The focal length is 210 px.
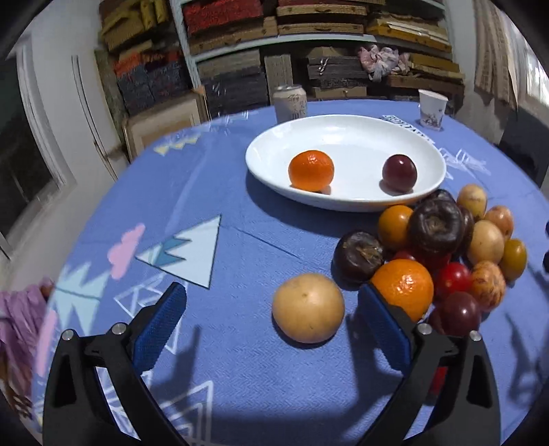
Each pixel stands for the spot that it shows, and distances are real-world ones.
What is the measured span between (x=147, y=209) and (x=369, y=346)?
312mm

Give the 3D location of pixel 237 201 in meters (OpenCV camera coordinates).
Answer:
(-0.039, -0.028, 0.241)

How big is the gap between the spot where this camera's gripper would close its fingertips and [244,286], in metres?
0.039

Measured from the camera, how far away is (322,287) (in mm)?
115

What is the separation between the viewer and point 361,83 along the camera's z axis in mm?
1038

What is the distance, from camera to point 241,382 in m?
0.107

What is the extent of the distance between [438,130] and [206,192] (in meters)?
0.493

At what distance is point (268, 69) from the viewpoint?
3.413ft

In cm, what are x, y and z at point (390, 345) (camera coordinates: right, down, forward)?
(5.0, 5.0, 6.7)

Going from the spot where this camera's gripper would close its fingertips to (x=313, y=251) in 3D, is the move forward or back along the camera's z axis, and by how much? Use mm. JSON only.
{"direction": "forward", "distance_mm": 43}

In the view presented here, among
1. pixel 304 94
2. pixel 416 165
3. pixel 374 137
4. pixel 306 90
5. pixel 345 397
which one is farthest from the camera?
pixel 306 90

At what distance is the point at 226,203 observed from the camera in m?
0.244

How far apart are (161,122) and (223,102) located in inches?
16.73

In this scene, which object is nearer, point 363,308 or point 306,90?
point 363,308

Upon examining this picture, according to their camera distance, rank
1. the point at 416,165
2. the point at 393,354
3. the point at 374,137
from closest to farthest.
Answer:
the point at 393,354 → the point at 416,165 → the point at 374,137

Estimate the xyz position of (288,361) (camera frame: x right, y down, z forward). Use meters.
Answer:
(0.011, 0.085, 0.113)

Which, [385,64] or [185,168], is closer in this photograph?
[185,168]

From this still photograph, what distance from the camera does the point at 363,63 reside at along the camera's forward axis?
917mm

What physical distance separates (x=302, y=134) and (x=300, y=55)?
3.876 feet

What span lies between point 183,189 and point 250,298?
0.691 ft

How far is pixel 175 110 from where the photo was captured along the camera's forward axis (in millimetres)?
1076

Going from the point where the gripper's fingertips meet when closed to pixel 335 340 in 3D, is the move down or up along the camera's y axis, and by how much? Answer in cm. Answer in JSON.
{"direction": "down", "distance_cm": 3.9}

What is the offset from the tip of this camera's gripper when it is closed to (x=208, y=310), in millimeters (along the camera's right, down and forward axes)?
(-49, 31, 19)

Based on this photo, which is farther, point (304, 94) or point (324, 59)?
point (324, 59)

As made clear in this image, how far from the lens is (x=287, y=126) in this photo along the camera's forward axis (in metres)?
0.318

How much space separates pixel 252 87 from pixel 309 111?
899mm

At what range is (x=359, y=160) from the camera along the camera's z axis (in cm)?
25.7
